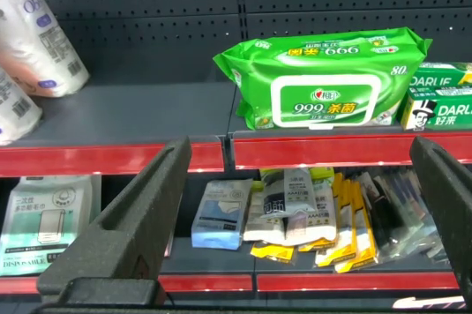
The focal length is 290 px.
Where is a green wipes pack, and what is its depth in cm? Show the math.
Location: (319, 81)
Edges: (239, 88), (412, 75)
Size in the image = √((412 − 239)² + (88 − 75)²) = 173 px
True size ≈ 19.9 cm
Depth = focal length × true size / size in the image = 290 × 19.9 / 173 = 33.4 cm
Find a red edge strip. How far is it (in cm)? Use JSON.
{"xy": [349, 280], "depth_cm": 73.6}
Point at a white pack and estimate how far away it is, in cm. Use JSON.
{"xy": [37, 57], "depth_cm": 41.2}
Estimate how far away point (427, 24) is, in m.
0.578
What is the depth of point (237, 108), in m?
0.396
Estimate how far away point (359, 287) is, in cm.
74.7
